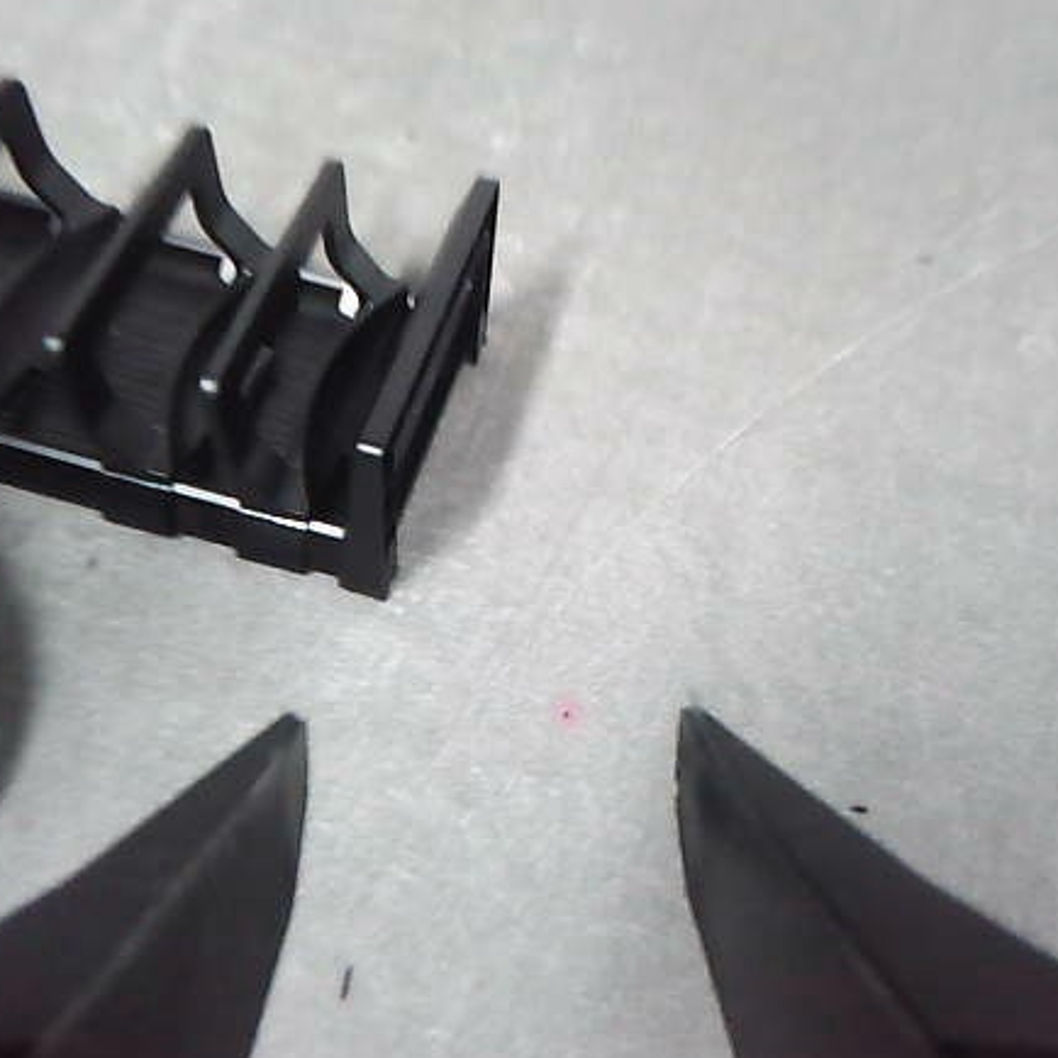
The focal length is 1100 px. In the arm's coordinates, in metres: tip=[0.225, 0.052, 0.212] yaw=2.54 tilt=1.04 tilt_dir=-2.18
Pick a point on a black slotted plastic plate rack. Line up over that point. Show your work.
Black slotted plastic plate rack: at (157, 354)
Spot straight below the gripper: below the image
Offset right in the image: about -0.119 m
Offset up in the image: about 0.229 m
Image right, in the arm's axes = (cos(yaw), sin(yaw)) = (cos(2.54), sin(2.54)) = (-0.824, 0.566)
Image up, in the arm's axes = (-sin(yaw), cos(yaw)) = (-0.566, -0.824)
Move = offset right * image right + offset up * image up = -0.119 * (-0.824, 0.566) + 0.229 * (-0.566, -0.824) = (-0.032, -0.256) m
Goal = tip + move = (0.225, 0.052) + (-0.032, -0.256) = (0.193, -0.204) m
Distance to move = sqrt((-0.032)^2 + (-0.256)^2) = 0.258 m
Lined up already (within 0.02 m)? 0.258 >= 0.02, so no
